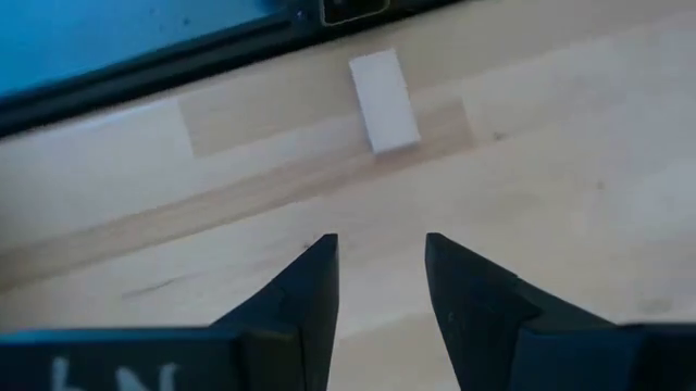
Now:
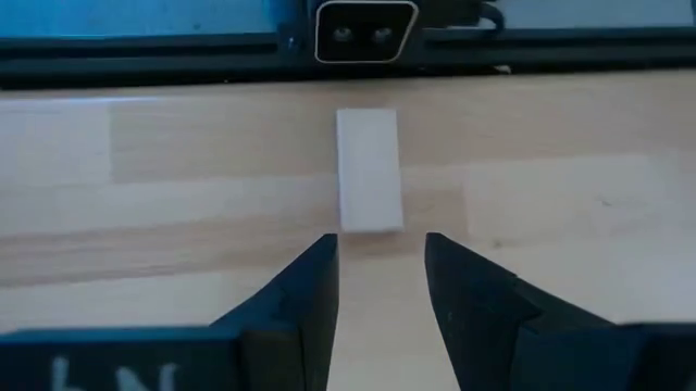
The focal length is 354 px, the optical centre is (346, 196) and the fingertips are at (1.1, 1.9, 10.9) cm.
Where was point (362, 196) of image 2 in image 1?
[383, 123]
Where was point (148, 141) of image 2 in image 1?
[213, 120]
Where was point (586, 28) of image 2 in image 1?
out of view
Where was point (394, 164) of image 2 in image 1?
[403, 93]
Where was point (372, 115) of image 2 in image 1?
[378, 58]
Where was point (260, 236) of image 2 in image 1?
[313, 172]
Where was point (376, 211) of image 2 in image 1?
[396, 133]
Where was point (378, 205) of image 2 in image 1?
[397, 129]
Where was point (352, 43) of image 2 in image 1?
[349, 3]
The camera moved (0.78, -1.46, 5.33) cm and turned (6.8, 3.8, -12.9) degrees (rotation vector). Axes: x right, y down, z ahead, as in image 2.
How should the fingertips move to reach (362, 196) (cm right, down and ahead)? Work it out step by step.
Same point in image 1: (383, 123)
Lens distortion: small
Without the rotation = (383, 123) rotated by (-6.8, -3.8, 12.9) degrees = (370, 173)
Shift in y = 173 - 196 = -23 px
Pixels from centre = 173 - 196 = -23 px
Depth = (focal length * move down - pixels from centre * move ahead) / shift = (354 * (-1.46) - (-23) * 5.33) / (-23) = (-516.84 - (-122.59)) / (-23) = -394.25 / (-23) = 17.1 cm
Right of the camera = (x - centre x) * depth / focal length = (362 - 346) * 17.1 / 354 = 0.8 cm
Down from the camera = (y - centre y) * depth / focal length = (196 - 196) * 17.1 / 354 = 0.0 cm
Offset = (right, down, depth) - fingertips = (0.8, 0.0, 17.1) - (1.1, 1.9, 10.9) = (-0.3, -1.9, 6.2) cm
Between the fingers? no
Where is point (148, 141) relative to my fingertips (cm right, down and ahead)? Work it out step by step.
Same point in image 1: (213, 120)
Lens distortion: small
Without the rotation = (213, 120) rotated by (-6.8, -3.8, 12.9) degrees = (205, 131)
Shift in x = 205 - 148 = 57 px
Pixels from centre = 205 - 346 = -141 px
Depth = (focal length * move right - pixels from centre * move ahead) / shift = (354 * 0.78 - (-141) * 5.33) / 57 = (276.12 - (-751.53)) / 57 = 1027.65 / 57 = 18.0 cm
Right of the camera = (x - centre x) * depth / focal length = (148 - 346) * 18.0 / 354 = -10.1 cm
Down from the camera = (y - centre y) * depth / focal length = (141 - 196) * 18.0 / 354 = -2.8 cm
Offset = (right, down, depth) - fingertips = (-10.1, -2.8, 18.0) - (1.1, 1.9, 10.9) = (-11.2, -4.7, 7.1) cm
Between the fingers? no
